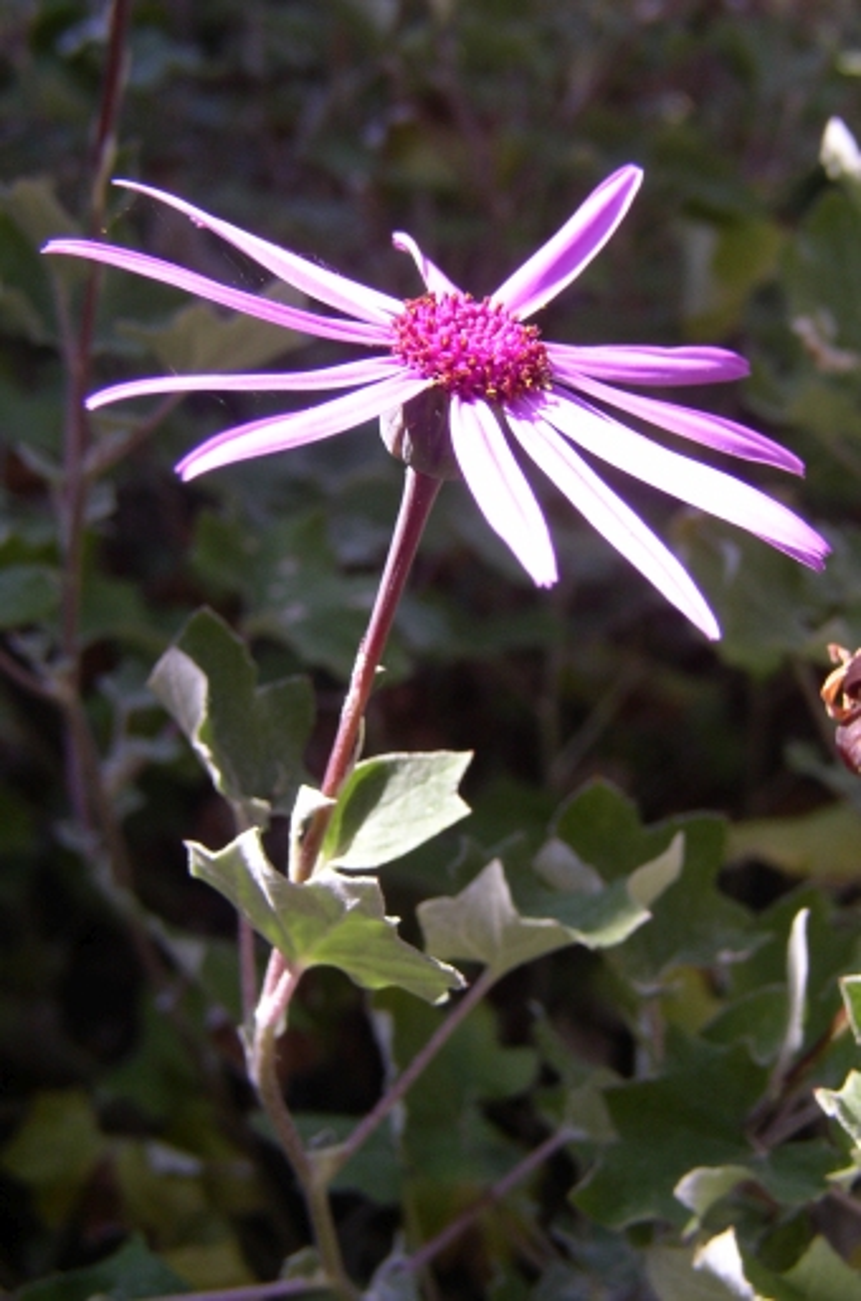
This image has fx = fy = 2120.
length (the flower stem at (370, 656)) - 2.5 cm
length (the thin twig at (411, 1071)) - 1.8 cm
the flower disc floret at (472, 348) distance from viewpoint - 13.3 cm
